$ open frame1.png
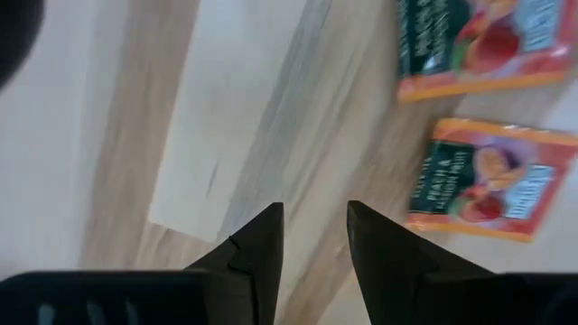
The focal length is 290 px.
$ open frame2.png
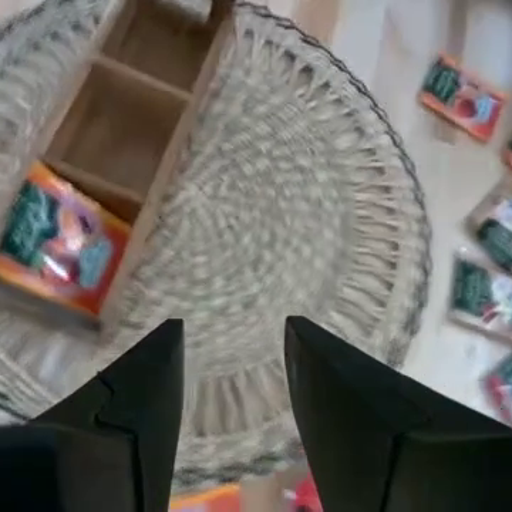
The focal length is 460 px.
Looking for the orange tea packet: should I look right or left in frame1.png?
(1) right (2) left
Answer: 1
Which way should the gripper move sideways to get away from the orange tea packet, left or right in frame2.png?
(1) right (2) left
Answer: 1
